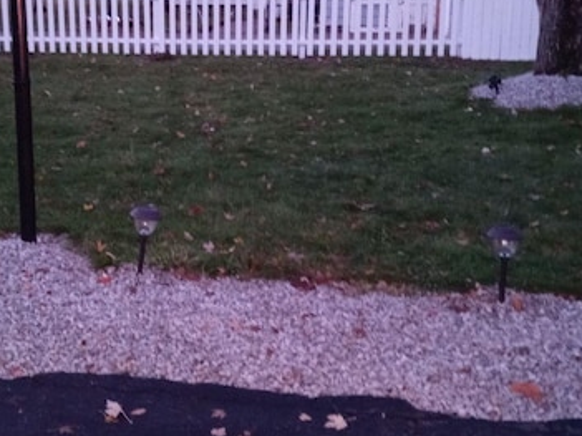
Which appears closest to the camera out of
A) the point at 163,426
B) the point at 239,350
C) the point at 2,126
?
the point at 163,426

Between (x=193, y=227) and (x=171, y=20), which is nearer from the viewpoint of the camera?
(x=193, y=227)

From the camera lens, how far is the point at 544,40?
9.77m

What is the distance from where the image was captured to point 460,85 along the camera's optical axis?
10.7 m

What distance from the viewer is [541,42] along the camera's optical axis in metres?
9.85

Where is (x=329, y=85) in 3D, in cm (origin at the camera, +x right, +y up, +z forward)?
(49, 171, 1093)

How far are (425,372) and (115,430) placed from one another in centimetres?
142

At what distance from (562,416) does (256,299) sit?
169 centimetres

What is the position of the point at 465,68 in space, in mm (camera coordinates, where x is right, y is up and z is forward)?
(2520, 2176, 12454)

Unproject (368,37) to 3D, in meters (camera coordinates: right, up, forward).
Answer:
(1.25, 2.90, 13.58)

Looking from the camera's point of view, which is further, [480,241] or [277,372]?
[480,241]

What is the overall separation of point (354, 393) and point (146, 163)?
13.0 feet

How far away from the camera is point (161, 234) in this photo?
5504mm

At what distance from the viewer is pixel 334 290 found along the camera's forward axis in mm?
4817

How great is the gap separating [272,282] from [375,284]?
581mm

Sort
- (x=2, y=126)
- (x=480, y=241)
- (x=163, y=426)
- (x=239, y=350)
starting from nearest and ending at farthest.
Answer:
1. (x=163, y=426)
2. (x=239, y=350)
3. (x=480, y=241)
4. (x=2, y=126)

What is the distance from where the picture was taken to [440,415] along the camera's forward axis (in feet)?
11.9

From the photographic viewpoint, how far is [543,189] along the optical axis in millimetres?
6527

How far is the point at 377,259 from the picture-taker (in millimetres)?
5192

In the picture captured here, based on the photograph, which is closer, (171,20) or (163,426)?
(163,426)

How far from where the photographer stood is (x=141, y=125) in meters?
8.68

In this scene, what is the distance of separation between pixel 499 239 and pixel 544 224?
1485 millimetres

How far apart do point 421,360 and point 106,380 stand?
4.75 ft
